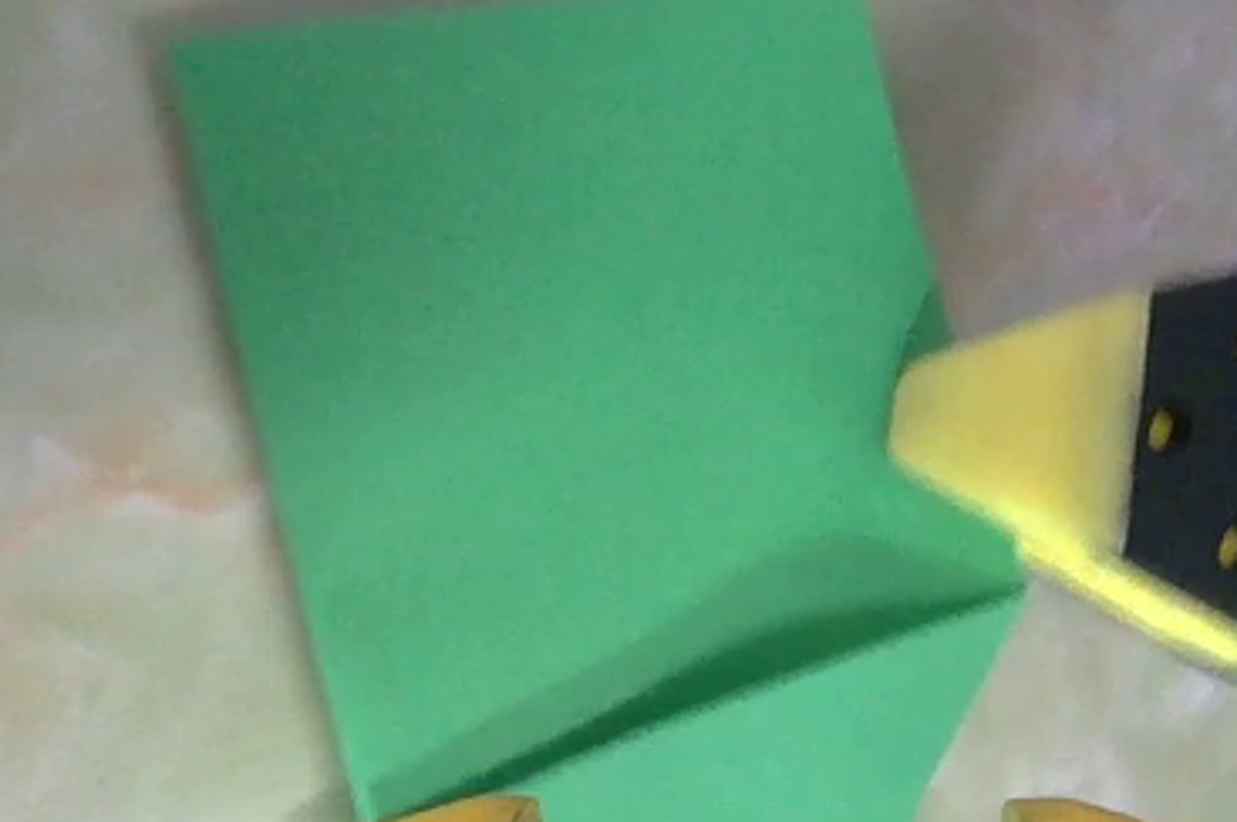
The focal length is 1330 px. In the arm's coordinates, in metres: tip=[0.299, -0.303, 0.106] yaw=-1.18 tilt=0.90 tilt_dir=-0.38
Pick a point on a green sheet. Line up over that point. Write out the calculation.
Green sheet: at (571, 264)
Spot straight below the gripper: (313, 656)
Error right in the picture ≈ 0.028 m
Error up in the picture ≈ 0.050 m
Picture right, in the arm's axes = (cos(yaw), sin(yaw)) = (cos(-1.18), sin(-1.18)) = (0.381, -0.925)
Picture up, in the arm's axes = (-sin(yaw), cos(yaw)) = (0.925, 0.381)
Move = error right * picture right + error up * picture up = 0.028 * (0.381, -0.925) + 0.050 * (0.925, 0.381) = (0.057, -0.007) m
New position = tip + move = (0.299, -0.303) + (0.057, -0.007) = (0.356, -0.310) m
Distance to move = sqrt(0.057^2 + (-0.007)^2) = 0.057 m
Already lined up (within 0.02 m)? 0.057 >= 0.02, so no
